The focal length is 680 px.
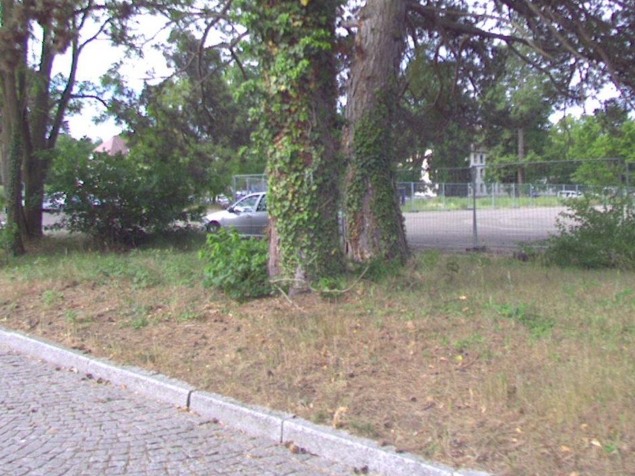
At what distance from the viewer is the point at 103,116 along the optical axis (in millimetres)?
18073

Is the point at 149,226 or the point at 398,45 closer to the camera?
the point at 398,45

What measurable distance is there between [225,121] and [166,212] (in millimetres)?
3506

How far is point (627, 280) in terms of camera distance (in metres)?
9.11

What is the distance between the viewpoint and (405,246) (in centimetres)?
939

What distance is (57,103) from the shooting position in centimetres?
1590

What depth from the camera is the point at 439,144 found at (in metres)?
17.4

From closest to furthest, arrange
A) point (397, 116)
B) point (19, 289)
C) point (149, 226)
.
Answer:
point (19, 289)
point (397, 116)
point (149, 226)

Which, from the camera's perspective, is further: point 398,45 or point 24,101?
point 24,101

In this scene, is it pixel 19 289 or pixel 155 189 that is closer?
pixel 19 289

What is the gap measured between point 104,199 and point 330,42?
1079 centimetres

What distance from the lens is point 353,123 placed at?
772 centimetres

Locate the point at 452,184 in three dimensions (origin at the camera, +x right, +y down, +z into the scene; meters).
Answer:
(3.29, -1.25, 16.28)

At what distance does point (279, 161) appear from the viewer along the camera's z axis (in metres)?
7.16

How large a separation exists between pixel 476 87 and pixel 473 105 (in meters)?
2.19

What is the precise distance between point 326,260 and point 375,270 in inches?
38.6

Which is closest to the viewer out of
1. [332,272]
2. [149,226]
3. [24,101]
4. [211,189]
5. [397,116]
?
[332,272]

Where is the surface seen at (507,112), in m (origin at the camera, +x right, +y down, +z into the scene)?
(4.69, -2.98, 16.24)

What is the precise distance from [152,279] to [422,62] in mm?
7432

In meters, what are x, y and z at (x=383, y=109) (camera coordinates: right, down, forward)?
(0.97, -1.80, 9.66)

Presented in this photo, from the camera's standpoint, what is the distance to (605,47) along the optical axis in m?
11.0

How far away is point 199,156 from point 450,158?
6.26 m

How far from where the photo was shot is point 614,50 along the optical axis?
1095cm
